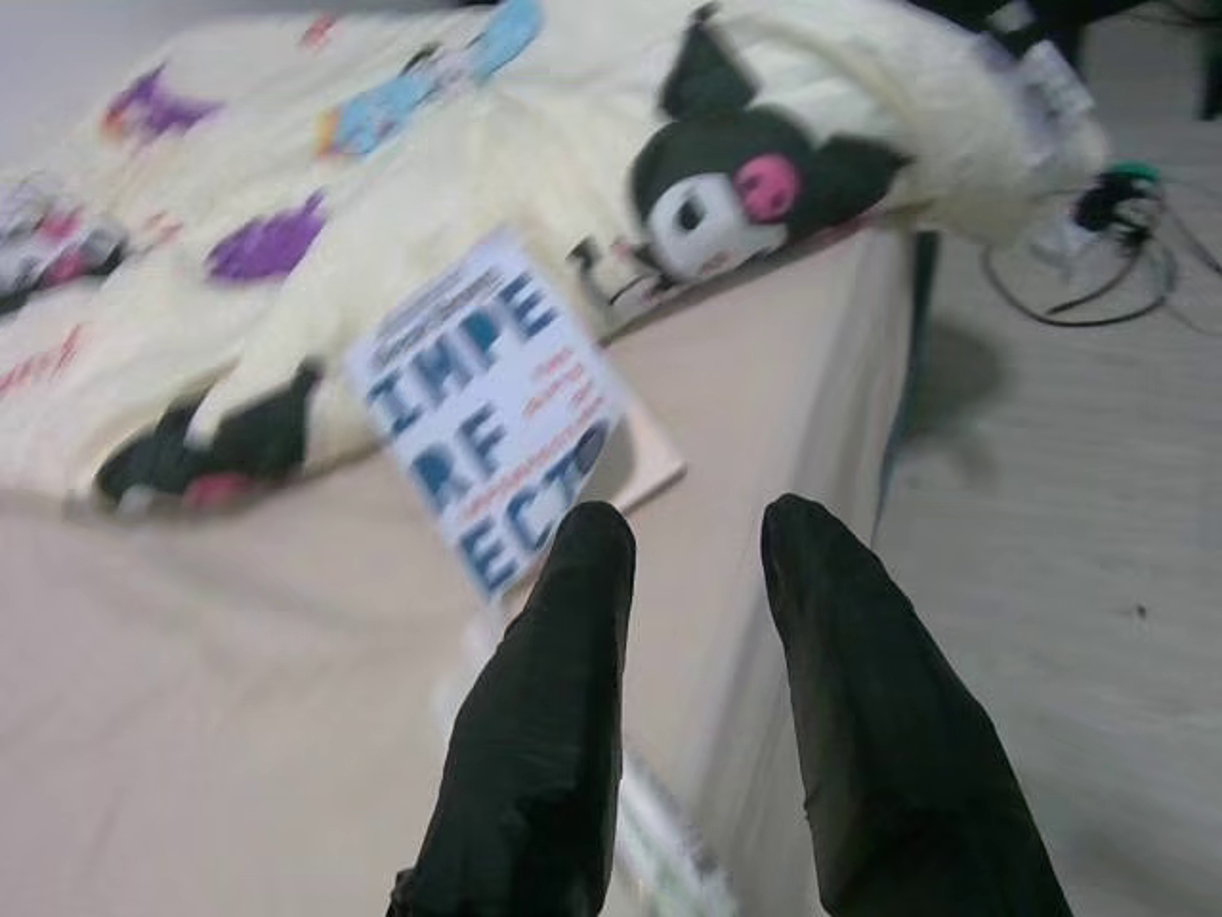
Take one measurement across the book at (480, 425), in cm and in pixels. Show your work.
Actual span ≈ 14.5 cm
Edges: (408, 476), (595, 346)
Span in pixels = √((595 - 408)² + (476 - 346)²) = 228 px
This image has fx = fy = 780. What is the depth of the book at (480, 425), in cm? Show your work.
Depth = focal length · actual span / span in pixels = 780 · 14.5 / 228 = 49.6 cm
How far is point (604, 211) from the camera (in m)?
0.519
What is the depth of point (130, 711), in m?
0.504
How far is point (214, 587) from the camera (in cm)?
53.6
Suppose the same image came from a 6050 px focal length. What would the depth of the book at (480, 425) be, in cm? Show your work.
Depth = focal length · actual span / span in pixels = 6050 · 14.5 / 228 = 384.8 cm
